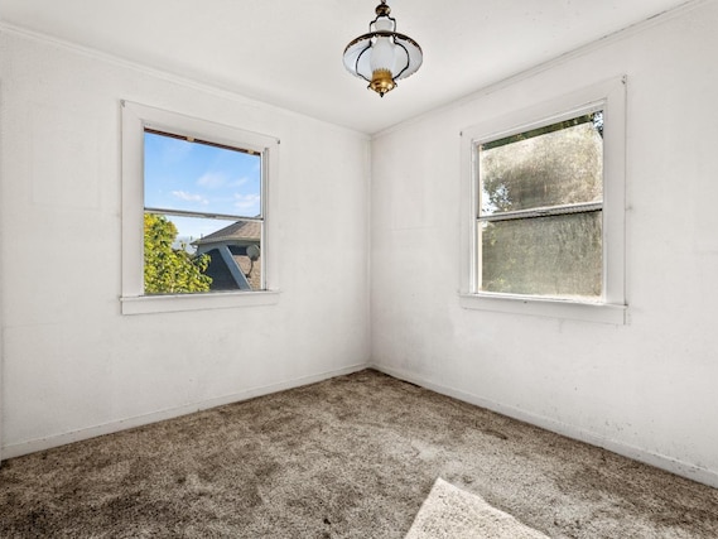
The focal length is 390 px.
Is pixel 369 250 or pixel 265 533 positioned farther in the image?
pixel 369 250

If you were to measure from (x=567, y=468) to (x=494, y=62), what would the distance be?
2636 millimetres

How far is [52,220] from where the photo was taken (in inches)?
98.7

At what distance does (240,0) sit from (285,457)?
260 centimetres

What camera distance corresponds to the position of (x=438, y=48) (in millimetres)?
2514

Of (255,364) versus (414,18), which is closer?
(414,18)

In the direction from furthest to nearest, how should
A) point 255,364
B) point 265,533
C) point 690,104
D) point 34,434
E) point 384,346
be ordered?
point 384,346 → point 255,364 → point 34,434 → point 690,104 → point 265,533

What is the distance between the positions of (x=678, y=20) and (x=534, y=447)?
2.61 m

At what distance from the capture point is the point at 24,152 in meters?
2.42

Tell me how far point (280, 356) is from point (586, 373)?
2.45 meters

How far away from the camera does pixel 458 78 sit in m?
2.92

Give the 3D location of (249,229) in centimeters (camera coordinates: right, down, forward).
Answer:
(-95, -35, 343)

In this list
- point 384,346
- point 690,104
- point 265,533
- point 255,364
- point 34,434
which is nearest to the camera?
point 265,533

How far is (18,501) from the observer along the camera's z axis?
197 cm

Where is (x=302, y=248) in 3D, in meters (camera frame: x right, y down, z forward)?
(-0.54, -0.20, 3.72)

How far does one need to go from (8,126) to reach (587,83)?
3.58 metres

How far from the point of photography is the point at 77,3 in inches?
85.3

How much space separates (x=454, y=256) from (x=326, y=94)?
1.73m

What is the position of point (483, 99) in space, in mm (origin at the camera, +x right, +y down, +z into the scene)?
(1008, -1372, 3112)

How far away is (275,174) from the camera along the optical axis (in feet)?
11.5

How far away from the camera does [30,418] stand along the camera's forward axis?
8.06 ft

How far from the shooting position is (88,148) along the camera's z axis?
2628 mm

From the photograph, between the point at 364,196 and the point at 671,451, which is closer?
the point at 671,451
